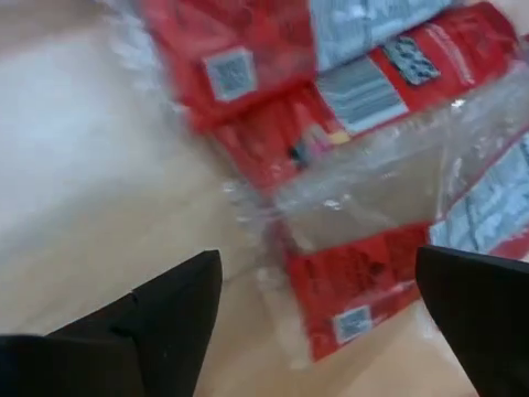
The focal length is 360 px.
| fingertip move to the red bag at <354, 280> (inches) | 0.5 right; 0.5 down; 0.4 forward |
